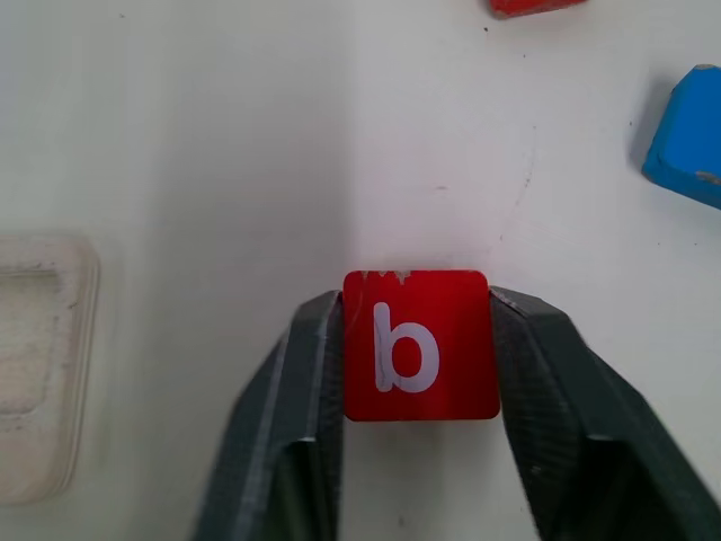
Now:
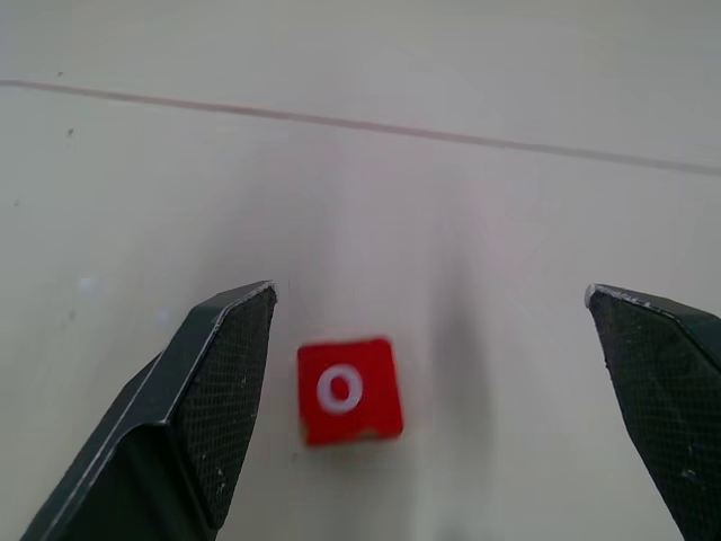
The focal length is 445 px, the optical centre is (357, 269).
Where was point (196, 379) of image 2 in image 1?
on the gripper
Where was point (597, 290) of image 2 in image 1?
on the gripper
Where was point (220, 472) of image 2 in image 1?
on the gripper
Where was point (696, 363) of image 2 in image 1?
on the gripper
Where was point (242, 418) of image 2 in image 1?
on the gripper
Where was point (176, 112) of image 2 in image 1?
out of view
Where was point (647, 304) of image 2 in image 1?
on the gripper
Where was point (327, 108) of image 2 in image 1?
out of view
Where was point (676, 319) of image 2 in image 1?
on the gripper
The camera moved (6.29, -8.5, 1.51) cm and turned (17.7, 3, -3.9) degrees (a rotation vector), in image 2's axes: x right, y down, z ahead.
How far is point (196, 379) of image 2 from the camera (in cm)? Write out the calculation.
In image 1: it moves with the camera, so can't triangulate
Depth by eye ≈ 6.3 cm
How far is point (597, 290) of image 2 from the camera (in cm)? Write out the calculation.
In image 1: it moves with the camera, so can't triangulate
Depth by eye ≈ 9.5 cm
